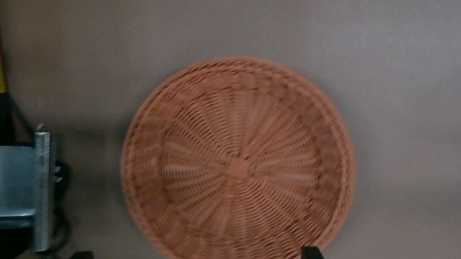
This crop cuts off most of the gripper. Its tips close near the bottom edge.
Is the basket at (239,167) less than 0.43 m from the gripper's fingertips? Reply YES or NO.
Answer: YES
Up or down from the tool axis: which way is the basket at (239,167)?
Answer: down
